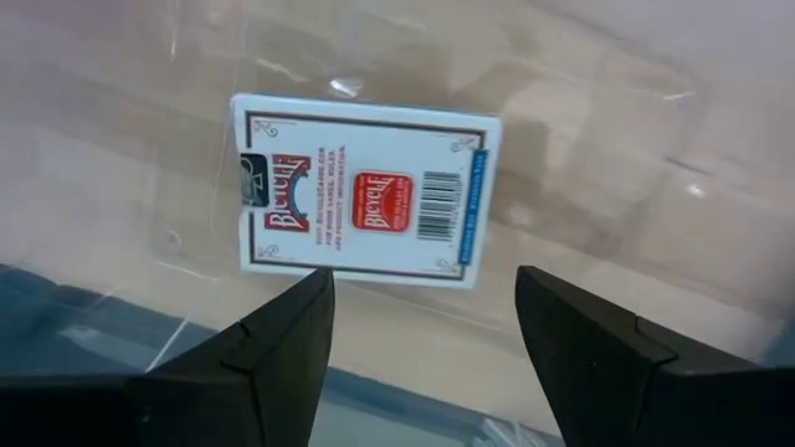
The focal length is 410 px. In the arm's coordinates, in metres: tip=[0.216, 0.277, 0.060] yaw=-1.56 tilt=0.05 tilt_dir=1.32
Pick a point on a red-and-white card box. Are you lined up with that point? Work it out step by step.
Red-and-white card box: pixel (367, 193)
Spot straight below the gripper: (430, 230)
Offset right in the picture ≈ -0.024 m
Offset up in the picture ≈ 0.014 m
Picture right, in the arm's axes = (cos(yaw), sin(yaw)) = (cos(-1.56), sin(-1.56)) = (0.011, -1.000)
Picture up, in the arm's axes = (-sin(yaw), cos(yaw)) = (1.000, 0.011)
Move = offset right × picture right + offset up × picture up = -0.024 × (0.011, -1.000) + 0.014 × (1.000, 0.011) = (0.014, 0.024) m
Goal = tip + move = (0.216, 0.277) + (0.014, 0.024) = (0.230, 0.301) m
Length of the move = √(0.014² + 0.024²) = 0.028 m
Lined up (within 0.02 m)? 0.028 ≥ 0.02, so no
